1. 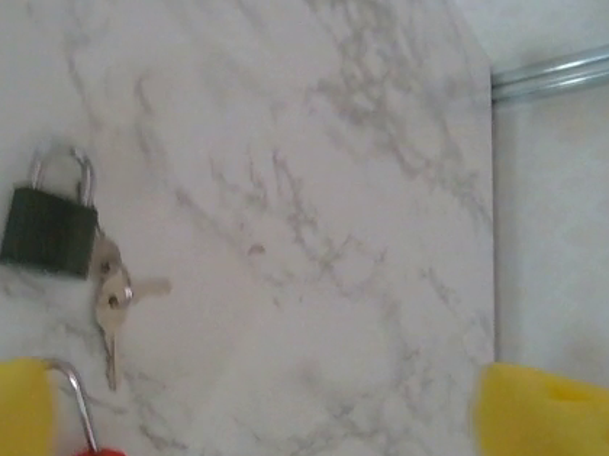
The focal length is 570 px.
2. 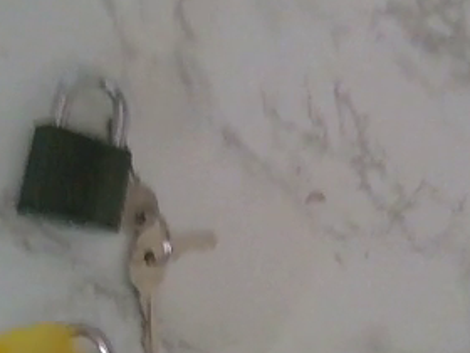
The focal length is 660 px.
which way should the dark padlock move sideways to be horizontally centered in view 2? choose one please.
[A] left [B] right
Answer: [B]
